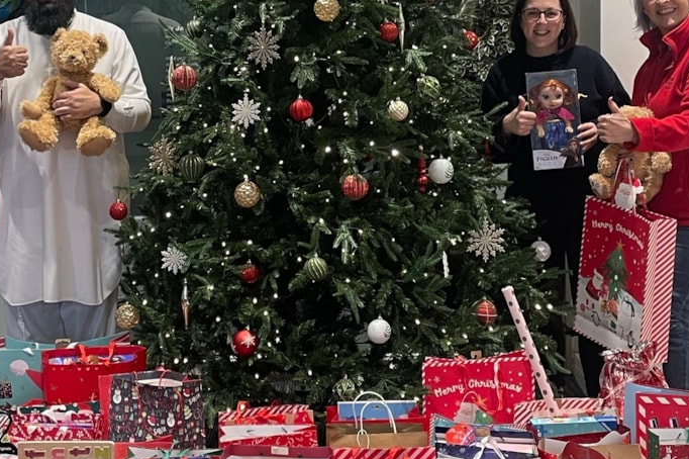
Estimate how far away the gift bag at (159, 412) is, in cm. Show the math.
Opposite edges: (101, 411), (204, 411)
Physical size ~ 29.1 cm
Size in pixels = 204 - 101 = 103 px
Focal length ~ 1130 px
Distance from the camera = focal length * physical size / size in pixels = 1130 * 29.1 / 103 = 319.3 cm
